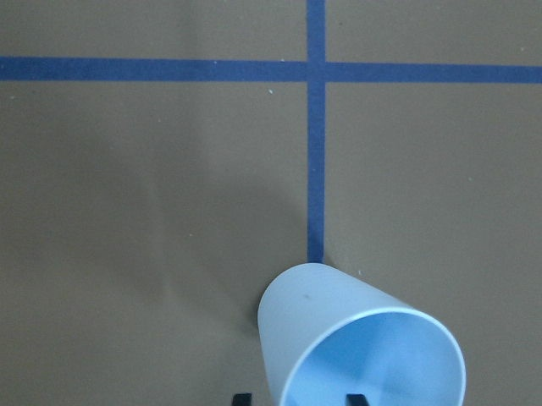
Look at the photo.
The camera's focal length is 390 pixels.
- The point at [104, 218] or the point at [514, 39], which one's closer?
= point at [104, 218]
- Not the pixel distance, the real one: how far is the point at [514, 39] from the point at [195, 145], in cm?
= 19.3
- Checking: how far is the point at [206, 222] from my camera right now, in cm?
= 20.1
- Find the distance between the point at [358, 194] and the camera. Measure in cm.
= 21.9
